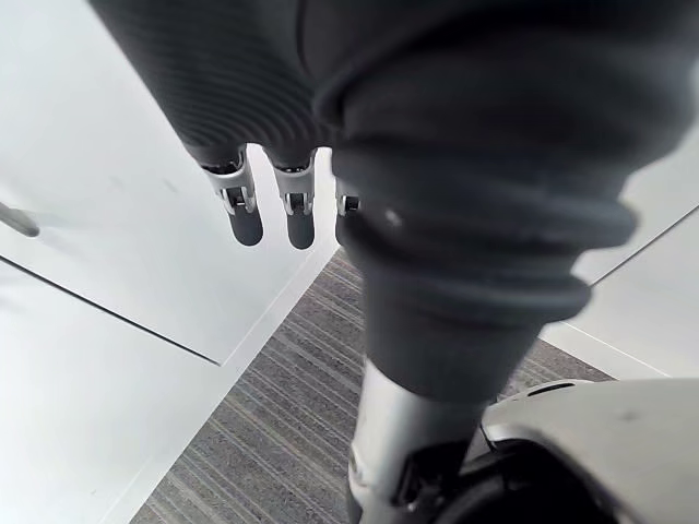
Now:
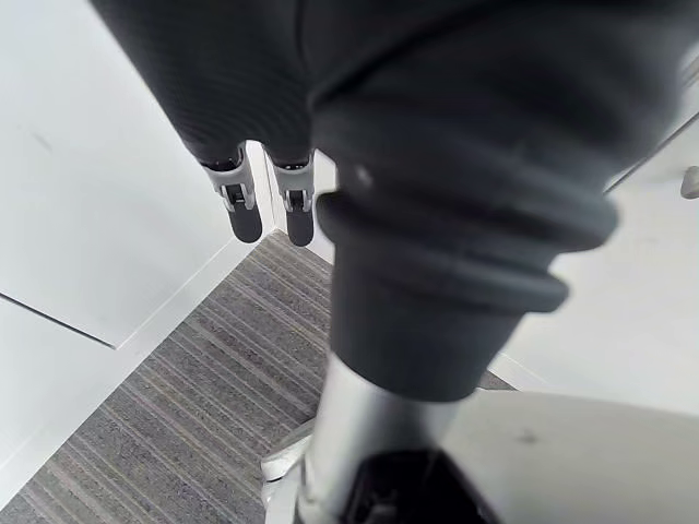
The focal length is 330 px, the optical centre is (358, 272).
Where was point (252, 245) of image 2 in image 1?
[324, 257]
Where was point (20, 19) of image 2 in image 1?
hidden
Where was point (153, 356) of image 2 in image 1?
[249, 370]
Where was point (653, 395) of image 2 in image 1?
out of view
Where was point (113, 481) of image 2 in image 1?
[226, 490]
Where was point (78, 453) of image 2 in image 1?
[193, 464]
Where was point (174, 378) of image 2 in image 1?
[270, 390]
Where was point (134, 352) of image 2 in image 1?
[235, 367]
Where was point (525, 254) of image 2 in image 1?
on the gripper
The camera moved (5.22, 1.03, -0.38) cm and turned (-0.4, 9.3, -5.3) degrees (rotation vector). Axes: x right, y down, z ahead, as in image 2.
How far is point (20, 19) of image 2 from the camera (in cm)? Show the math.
Match in image 1: hidden, so can't triangulate
Depth ≈ 20.7 cm
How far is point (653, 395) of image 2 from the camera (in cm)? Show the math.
Match in image 1: out of view, so can't triangulate
Depth ≈ 43.6 cm
